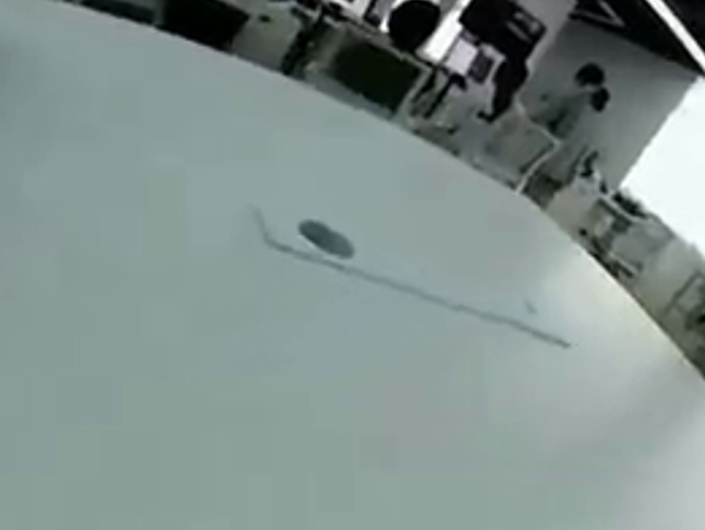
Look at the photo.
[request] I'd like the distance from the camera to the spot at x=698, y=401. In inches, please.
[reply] 23.8 inches.
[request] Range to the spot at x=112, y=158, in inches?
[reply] 13.2 inches.
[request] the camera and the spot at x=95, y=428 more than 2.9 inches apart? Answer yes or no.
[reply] Yes.
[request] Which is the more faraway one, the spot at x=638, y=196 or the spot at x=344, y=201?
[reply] The spot at x=638, y=196.
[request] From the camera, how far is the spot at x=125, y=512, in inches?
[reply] 5.6 inches.
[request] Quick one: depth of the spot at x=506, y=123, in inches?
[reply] 114.7 inches.
